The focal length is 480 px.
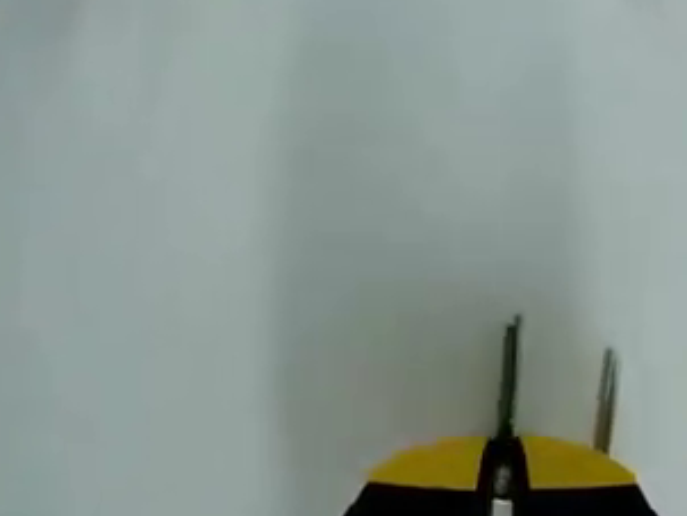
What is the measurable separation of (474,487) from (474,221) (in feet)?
0.230

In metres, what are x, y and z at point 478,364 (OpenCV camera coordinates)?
(0.034, 0.028, 0.121)

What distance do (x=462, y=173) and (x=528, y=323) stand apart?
0.147 ft

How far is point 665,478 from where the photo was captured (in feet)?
0.343

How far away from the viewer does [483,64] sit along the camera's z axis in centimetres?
13.0

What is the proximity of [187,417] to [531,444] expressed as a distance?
3.91 inches

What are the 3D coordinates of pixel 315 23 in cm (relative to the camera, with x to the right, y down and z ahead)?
(-1.3, -7.5, 14.5)

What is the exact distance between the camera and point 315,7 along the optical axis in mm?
146

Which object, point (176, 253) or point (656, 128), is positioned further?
point (176, 253)

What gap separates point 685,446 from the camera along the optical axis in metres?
0.104

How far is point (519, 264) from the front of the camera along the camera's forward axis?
0.399ft

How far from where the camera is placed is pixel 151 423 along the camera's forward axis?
14.2 cm

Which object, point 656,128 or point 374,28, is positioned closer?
point 656,128

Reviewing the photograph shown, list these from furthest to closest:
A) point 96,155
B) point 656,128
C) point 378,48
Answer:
point 96,155 → point 378,48 → point 656,128

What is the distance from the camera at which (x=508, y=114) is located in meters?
0.127

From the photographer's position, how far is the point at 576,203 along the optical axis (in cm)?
12.0

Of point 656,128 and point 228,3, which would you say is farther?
point 228,3

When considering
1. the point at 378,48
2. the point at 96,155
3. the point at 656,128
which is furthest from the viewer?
the point at 96,155

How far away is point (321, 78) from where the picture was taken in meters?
0.141

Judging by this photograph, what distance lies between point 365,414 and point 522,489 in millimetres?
53

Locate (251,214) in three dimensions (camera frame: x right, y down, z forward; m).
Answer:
(-0.028, -0.012, 0.141)

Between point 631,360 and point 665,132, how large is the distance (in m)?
0.069

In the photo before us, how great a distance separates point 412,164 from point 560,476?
89 millimetres
